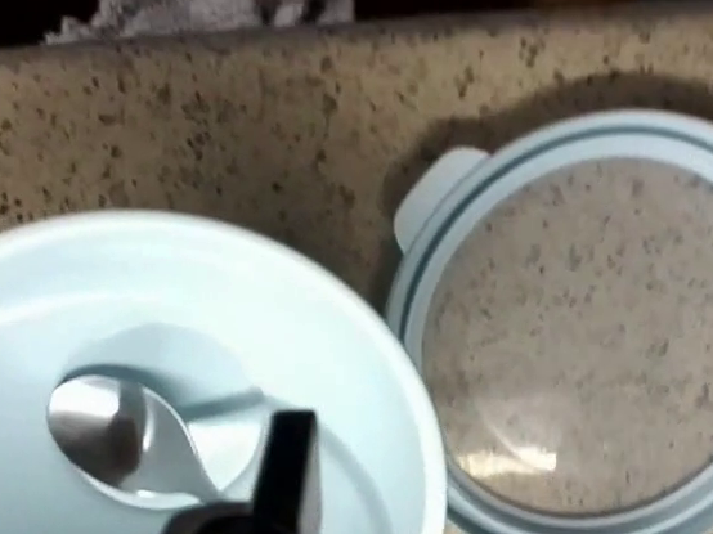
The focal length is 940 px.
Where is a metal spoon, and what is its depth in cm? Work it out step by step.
Position in the image: (115, 422)
Edge pixels: (48, 408), (203, 463)
Size in pixels = √((203 − 48)² + (463 − 408)²) = 164 px
True size ≈ 5.9 cm
Depth = focal length × true size / size in pixels = 940 × 5.9 / 164 = 33.8 cm
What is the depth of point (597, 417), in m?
0.39
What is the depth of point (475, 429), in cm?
38.3
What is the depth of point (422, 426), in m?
0.29
